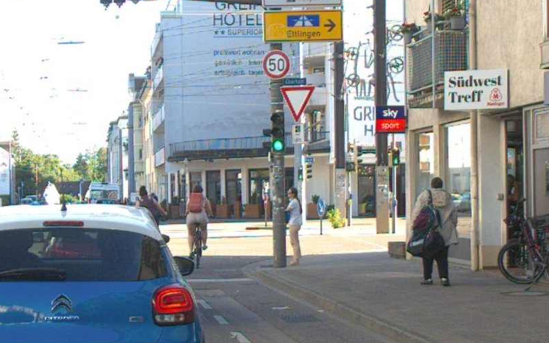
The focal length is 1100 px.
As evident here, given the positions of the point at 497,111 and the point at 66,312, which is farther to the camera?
the point at 497,111

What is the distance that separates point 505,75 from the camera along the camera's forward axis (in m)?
18.0

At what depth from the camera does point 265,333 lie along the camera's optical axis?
13.1 metres

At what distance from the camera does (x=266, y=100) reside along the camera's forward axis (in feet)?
246

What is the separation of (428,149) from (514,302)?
9.57m

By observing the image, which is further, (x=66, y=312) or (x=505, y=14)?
(x=505, y=14)

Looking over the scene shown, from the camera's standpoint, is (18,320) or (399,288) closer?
(18,320)

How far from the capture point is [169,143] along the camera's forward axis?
73.9m

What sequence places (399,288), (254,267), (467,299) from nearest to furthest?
(467,299) → (399,288) → (254,267)

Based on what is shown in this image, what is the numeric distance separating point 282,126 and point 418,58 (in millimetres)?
54123

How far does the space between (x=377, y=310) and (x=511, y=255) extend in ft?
11.3

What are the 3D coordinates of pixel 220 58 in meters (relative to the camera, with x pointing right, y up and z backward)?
(-3.65, 7.28, -74.38)

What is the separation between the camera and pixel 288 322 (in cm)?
1401

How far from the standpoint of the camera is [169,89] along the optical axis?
73952 mm

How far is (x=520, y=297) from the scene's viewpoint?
14707mm

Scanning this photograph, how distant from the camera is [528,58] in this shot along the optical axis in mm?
17259

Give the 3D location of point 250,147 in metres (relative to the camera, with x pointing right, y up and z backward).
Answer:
(-1.66, 1.54, -74.56)

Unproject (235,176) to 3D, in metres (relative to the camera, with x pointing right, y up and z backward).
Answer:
(-2.61, -0.32, -72.14)

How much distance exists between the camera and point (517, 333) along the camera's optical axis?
11.3 metres

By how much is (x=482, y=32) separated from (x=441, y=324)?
8.16 meters

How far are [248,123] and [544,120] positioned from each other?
5799 cm

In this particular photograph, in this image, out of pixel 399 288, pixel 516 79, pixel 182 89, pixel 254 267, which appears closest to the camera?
pixel 399 288

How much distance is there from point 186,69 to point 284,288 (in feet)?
183
